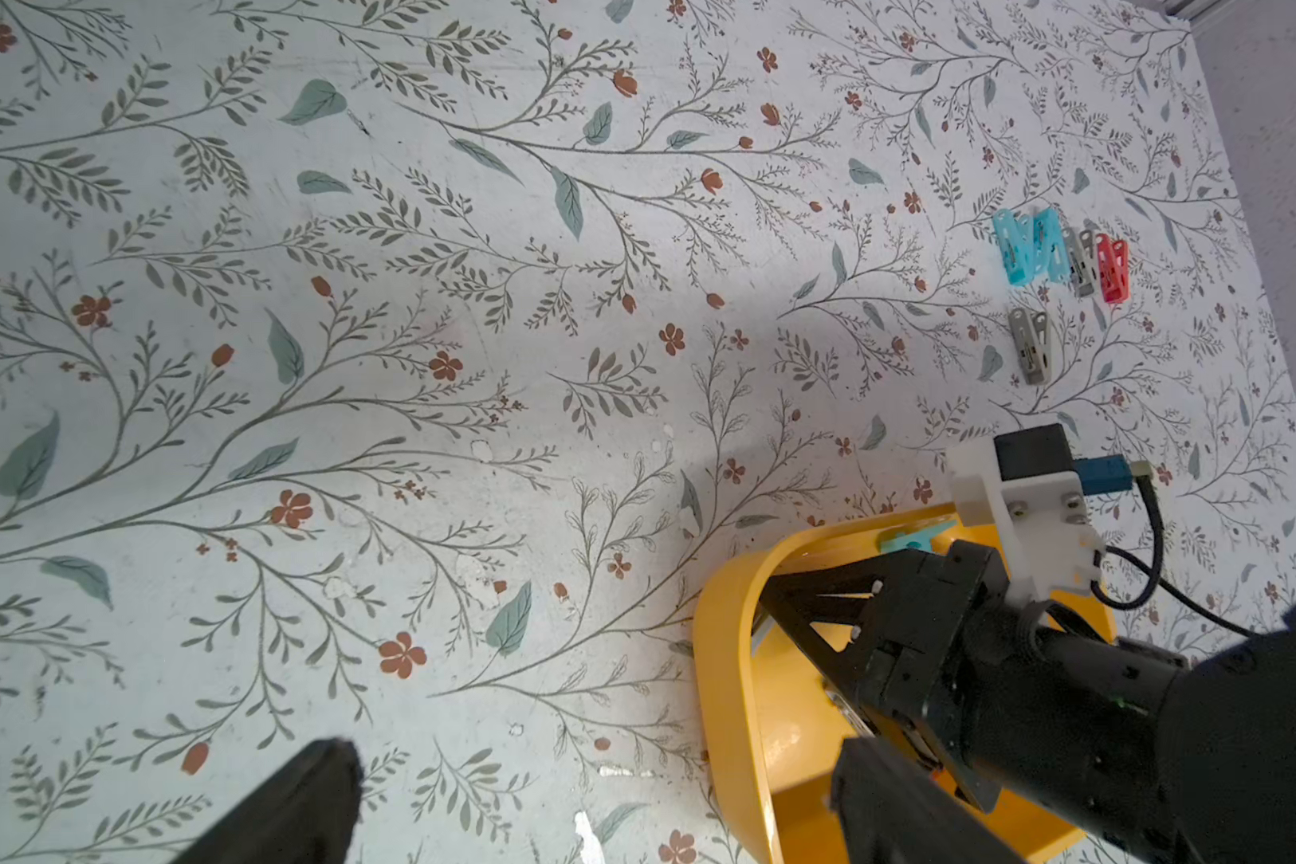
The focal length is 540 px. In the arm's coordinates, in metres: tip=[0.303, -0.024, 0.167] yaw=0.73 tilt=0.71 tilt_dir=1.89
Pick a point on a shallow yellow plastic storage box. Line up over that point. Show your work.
Shallow yellow plastic storage box: at (778, 729)
Going straight down, the gripper lands at: (502, 638)
Gap right in the image ≈ 0.149 m
Gap up in the image ≈ -0.051 m
Image right, in the arm's axes = (cos(yaw), sin(yaw)) = (cos(0.73), sin(0.73)) = (0.745, 0.667)
Image up, in the arm's axes = (-sin(yaw), cos(yaw)) = (-0.667, 0.745)
Move = gap right · image right + gap up · image up = 0.149 · (0.745, 0.667) + (-0.051) · (-0.667, 0.745) = (0.145, 0.061) m
Goal = tip + move = (0.303, -0.024) + (0.145, 0.061) = (0.448, 0.037) m
Distance to move = √(0.145² + 0.061²) = 0.157 m
Lined up to begin with (within 0.02 m)? 0.157 ≥ 0.02, so no
